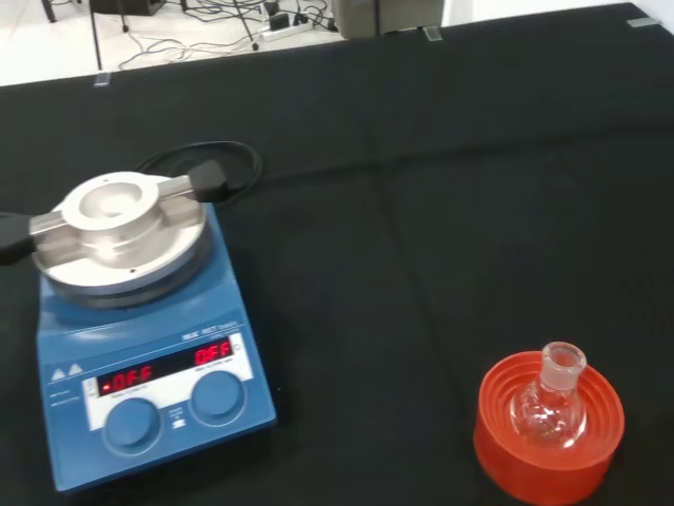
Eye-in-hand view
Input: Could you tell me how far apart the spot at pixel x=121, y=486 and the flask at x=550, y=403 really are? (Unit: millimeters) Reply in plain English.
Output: ~308 millimetres
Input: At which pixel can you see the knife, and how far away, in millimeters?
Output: I don't see any knife in this image.
